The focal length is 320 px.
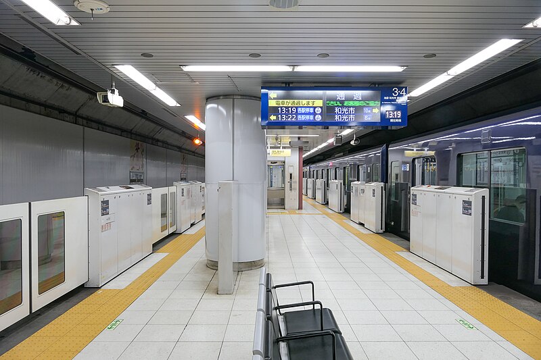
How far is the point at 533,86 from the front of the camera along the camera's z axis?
5.42 metres

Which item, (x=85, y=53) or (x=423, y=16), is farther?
(x=85, y=53)

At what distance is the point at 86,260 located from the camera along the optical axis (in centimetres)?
475

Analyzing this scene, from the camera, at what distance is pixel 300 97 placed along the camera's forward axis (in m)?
4.99

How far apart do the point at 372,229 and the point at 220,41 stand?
7.85 metres

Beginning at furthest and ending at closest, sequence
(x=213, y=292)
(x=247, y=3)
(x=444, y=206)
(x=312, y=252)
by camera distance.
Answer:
(x=312, y=252) > (x=444, y=206) > (x=213, y=292) > (x=247, y=3)

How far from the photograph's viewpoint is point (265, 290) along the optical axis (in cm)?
239

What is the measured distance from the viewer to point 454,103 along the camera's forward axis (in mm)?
7398

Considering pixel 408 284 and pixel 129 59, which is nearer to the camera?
pixel 129 59

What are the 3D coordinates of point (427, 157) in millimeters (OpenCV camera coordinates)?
(3497, -511, 7141)

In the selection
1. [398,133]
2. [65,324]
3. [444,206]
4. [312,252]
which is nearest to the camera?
[65,324]

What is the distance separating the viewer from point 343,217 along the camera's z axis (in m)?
13.3

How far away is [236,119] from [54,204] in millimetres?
3084

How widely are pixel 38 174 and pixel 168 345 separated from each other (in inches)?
144

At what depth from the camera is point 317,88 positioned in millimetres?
4961

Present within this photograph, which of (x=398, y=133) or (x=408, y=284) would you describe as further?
(x=398, y=133)

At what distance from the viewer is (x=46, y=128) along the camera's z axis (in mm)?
5250

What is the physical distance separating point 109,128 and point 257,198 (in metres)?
4.32

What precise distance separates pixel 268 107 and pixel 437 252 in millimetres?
4123

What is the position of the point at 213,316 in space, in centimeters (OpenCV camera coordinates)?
(-69, 164, 386)

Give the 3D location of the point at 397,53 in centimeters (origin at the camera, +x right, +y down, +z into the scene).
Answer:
(157, -156, 395)

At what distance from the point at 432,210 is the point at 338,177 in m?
9.75

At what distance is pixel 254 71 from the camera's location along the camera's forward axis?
182 inches
